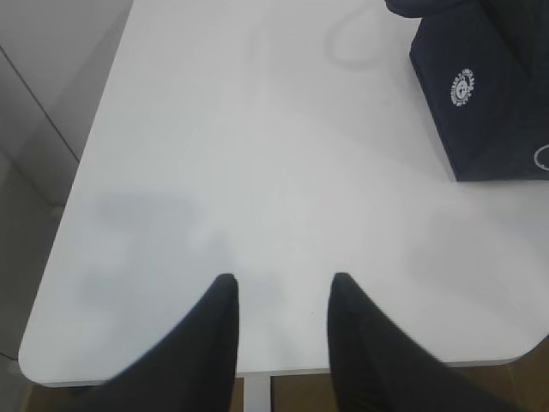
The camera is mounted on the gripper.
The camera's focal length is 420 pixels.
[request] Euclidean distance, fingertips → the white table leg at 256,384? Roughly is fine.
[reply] 25cm
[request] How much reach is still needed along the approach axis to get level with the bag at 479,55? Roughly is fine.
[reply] 30cm
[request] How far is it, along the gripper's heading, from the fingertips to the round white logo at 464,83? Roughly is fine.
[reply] 32cm
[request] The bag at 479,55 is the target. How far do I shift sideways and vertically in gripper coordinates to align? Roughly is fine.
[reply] right 18cm; up 5cm
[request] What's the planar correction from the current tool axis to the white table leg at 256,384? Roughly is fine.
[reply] left 2cm; down 19cm
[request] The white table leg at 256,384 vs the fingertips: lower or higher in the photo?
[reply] lower
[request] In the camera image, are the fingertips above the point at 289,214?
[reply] no
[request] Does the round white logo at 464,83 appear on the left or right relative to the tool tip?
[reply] right
